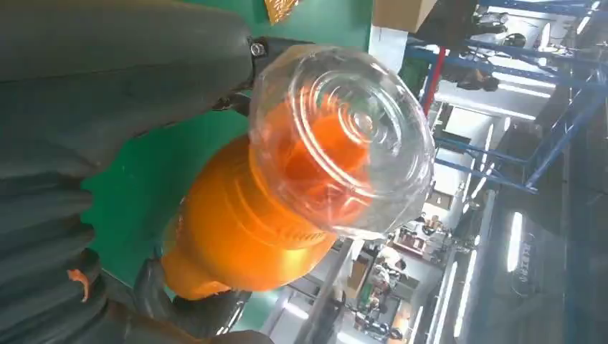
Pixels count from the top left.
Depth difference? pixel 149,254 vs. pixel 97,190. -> Approx. 10 centimeters.
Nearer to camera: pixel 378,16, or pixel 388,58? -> Pixel 378,16.
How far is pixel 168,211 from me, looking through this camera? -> Approx. 39 centimeters.
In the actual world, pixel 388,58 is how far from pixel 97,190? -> Approx. 114 centimeters.
